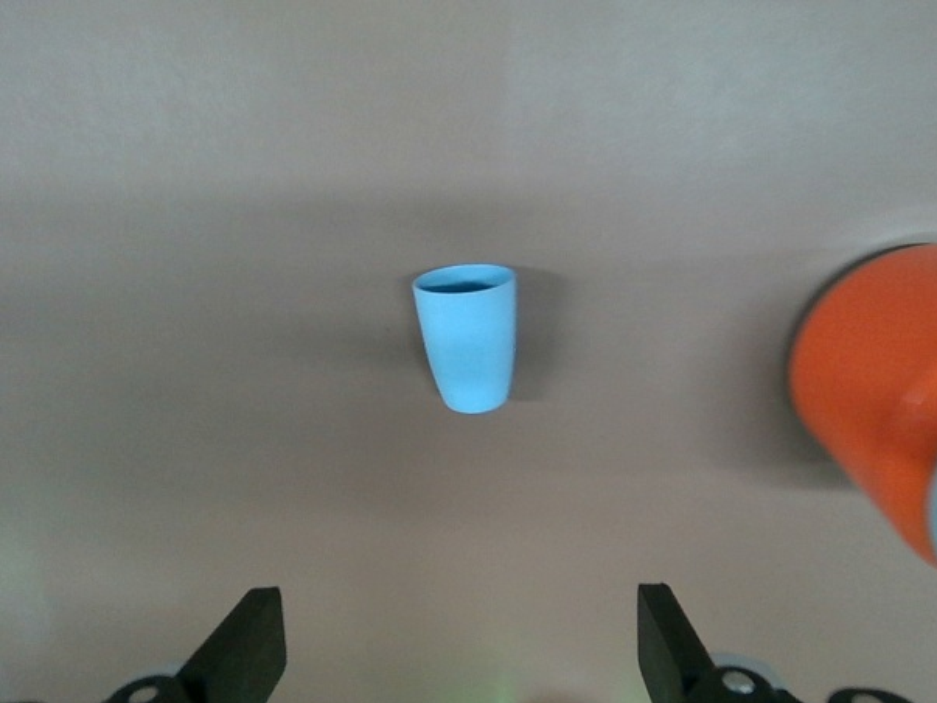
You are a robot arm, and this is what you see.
how far ahead of the gripper tips is the can located at (877, 389) along its axis
Round it. Say it as you would aloud. -> Nineteen centimetres
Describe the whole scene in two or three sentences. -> A light blue, tapered cup sits near the middle of a plain grey-beige surface, casting soft shadows. A larger orange object with a rounded, tapering shape is cut off by the right edge of the photo. Two black gripper fingers reach in from the bottom left and bottom right.
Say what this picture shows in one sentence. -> A small blue cup stands on a plain greyish surface between the two black fingers of a gripper, with part of an orange object at the right edge.
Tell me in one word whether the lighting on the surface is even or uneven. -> Uneven
